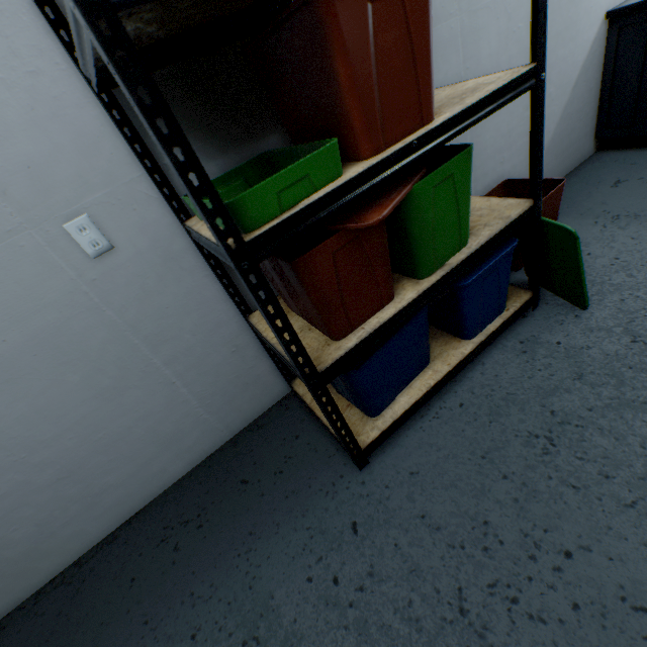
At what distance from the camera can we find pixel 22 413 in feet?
3.88

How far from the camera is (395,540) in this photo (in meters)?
1.10

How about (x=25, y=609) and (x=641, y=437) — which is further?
(x=25, y=609)

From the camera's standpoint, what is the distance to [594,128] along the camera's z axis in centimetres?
248

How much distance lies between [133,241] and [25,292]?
37 centimetres

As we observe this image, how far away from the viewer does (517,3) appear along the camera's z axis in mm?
1681

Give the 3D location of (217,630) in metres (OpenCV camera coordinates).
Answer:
(-0.36, 1.03, 1.09)

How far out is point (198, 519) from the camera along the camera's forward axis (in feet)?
4.69

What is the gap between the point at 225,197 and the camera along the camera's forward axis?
1.14 meters

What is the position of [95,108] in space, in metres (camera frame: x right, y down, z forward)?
(-0.70, -0.66, 1.00)

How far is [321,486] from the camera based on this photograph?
1.33 meters

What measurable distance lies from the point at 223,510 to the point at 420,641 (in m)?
0.88

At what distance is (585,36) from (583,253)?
147 cm

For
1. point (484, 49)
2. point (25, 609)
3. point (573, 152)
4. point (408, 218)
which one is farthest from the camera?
point (573, 152)

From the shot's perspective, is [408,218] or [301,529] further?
[301,529]

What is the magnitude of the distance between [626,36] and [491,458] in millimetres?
2847

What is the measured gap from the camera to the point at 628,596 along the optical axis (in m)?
0.82

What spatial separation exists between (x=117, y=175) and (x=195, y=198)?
2.12ft

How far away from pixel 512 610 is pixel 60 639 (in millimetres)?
1644

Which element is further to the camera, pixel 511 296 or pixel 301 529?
pixel 511 296

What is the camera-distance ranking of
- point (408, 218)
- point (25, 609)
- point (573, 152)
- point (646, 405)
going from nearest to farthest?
point (408, 218)
point (646, 405)
point (25, 609)
point (573, 152)

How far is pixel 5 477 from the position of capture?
123 centimetres

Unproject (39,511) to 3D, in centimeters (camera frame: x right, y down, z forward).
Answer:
(-117, 77, 134)
